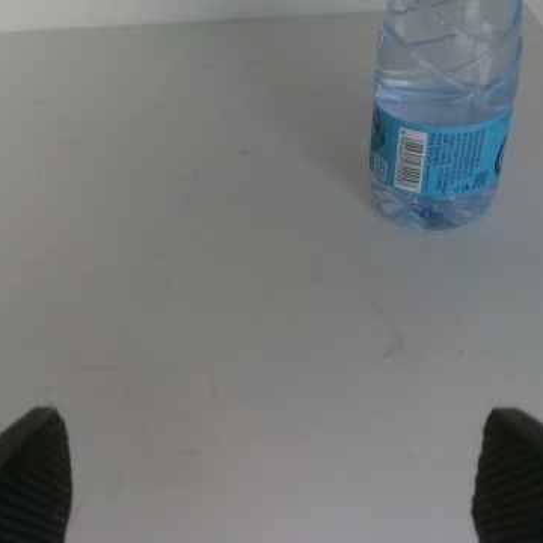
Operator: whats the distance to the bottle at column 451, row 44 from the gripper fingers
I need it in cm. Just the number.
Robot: 23.7
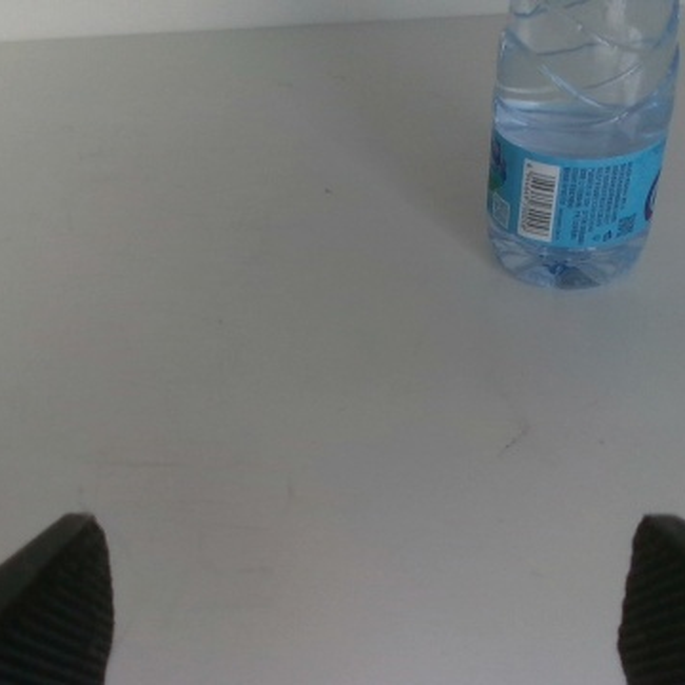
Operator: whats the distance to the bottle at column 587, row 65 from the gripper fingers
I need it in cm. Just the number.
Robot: 23.6
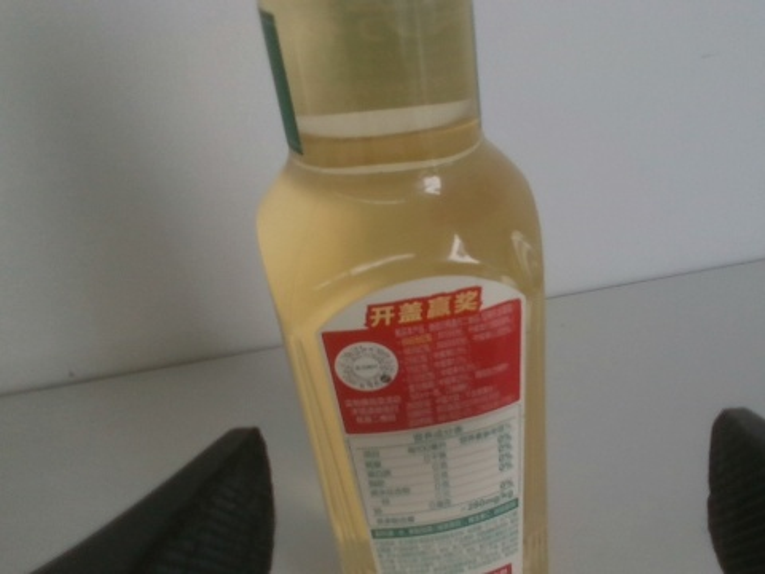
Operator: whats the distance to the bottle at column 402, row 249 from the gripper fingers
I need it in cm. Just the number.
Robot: 4.5
